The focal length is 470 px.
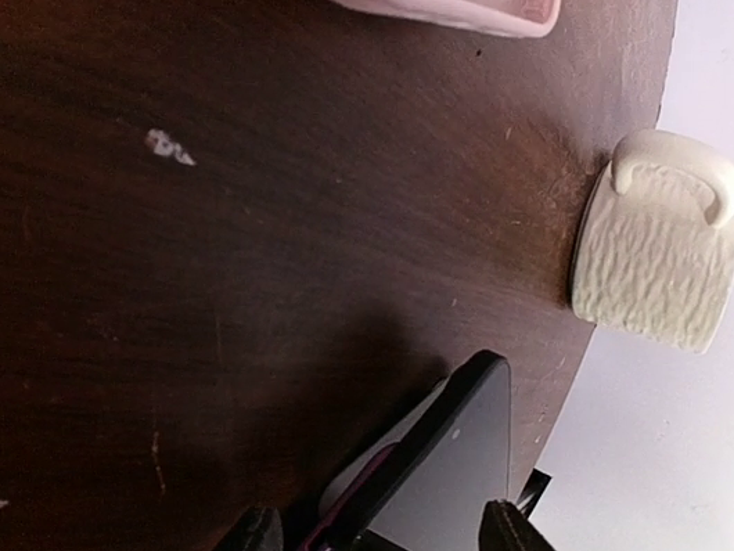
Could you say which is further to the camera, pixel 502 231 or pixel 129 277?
pixel 502 231

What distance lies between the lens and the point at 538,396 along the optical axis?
281 mm

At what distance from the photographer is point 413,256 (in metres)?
0.12

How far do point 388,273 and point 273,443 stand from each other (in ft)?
0.16

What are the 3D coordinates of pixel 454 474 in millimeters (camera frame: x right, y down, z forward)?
(26, 59, 129)

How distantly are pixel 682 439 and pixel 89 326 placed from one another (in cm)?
46.1

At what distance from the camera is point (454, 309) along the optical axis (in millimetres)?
148

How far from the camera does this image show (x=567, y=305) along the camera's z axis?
260mm

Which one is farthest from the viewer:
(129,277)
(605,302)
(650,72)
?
(650,72)

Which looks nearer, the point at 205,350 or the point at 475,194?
the point at 205,350

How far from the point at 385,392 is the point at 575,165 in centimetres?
14.1

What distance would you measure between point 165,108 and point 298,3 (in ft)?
0.10

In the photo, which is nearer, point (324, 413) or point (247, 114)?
point (247, 114)

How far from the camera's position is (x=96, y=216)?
0.06m

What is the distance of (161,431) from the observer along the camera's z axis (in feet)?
0.25

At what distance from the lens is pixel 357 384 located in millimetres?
120

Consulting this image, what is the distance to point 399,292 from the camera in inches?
4.74

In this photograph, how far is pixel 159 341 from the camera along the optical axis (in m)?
0.07

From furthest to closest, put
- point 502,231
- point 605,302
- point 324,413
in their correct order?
point 605,302 → point 502,231 → point 324,413

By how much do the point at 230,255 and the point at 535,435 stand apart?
0.30 metres

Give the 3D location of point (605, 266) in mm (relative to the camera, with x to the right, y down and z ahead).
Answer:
(120, -5, 215)

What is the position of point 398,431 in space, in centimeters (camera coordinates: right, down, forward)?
(1.0, 4.8, 13.9)

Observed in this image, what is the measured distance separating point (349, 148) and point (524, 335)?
6.10 inches
